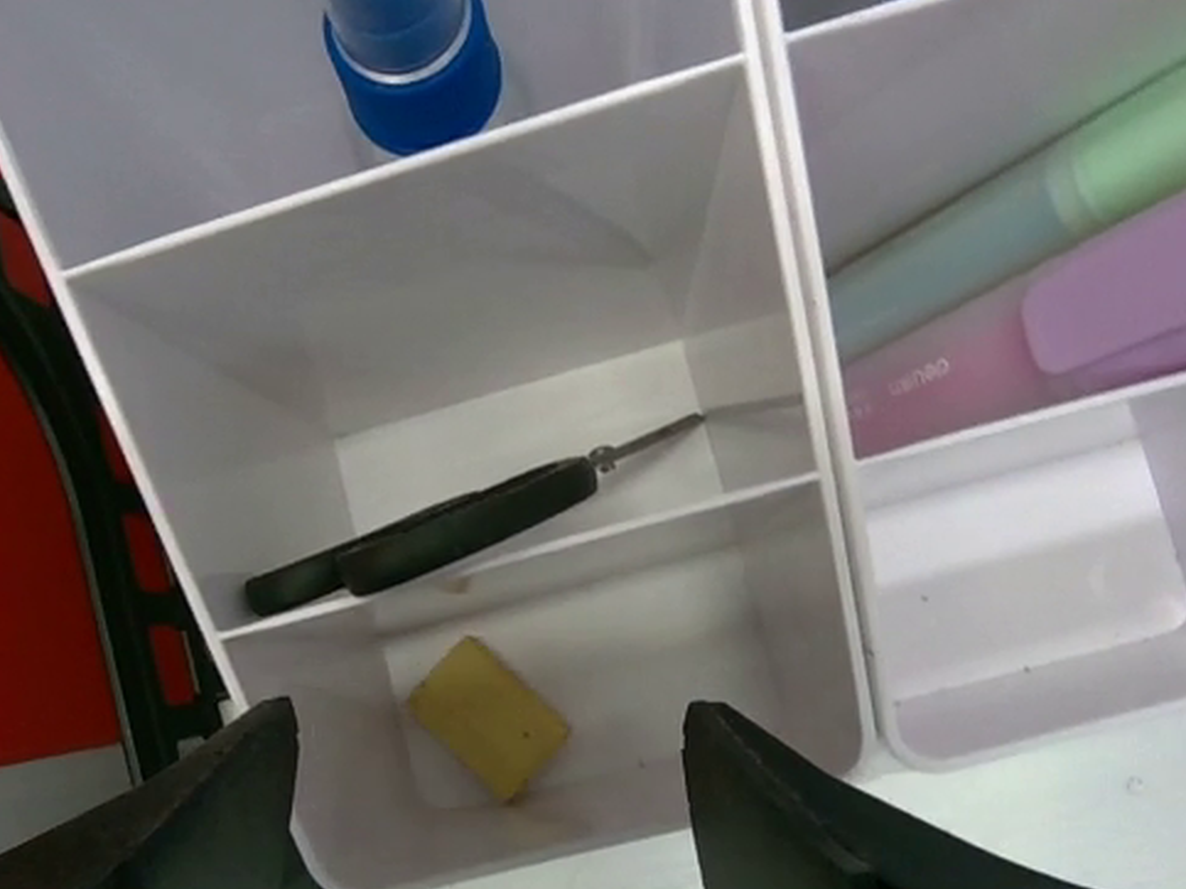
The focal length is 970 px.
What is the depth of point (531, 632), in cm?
22.8
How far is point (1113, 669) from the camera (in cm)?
18.8
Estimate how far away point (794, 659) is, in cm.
18.9
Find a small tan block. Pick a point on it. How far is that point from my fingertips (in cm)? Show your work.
Where the fingertips would meet: pixel (487, 730), depth ≈ 14.9 cm
Small tan block: pixel (475, 701), depth ≈ 22.2 cm
Ahead = object depth − fingertip depth = 22.2 − 14.9 = 7.3 cm
Right of the fingertips ≈ -0.4 cm
Down from the fingertips ≈ 0.5 cm
Distance = √(ahead² + right² + down²) = √(7.3² + (-0.4)² + 0.5²) = 7.3 cm
